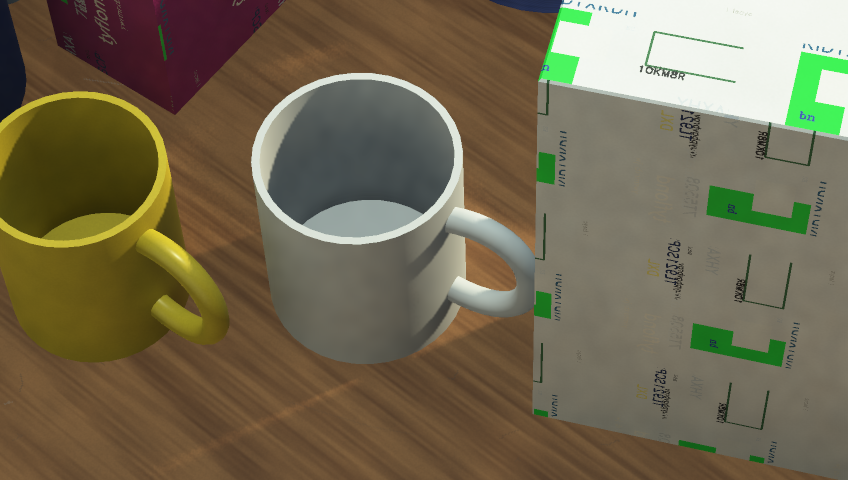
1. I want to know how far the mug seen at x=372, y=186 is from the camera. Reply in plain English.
Approximately 94.7 centimetres.
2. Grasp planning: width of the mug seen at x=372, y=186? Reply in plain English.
Around 8.2 centimetres across.
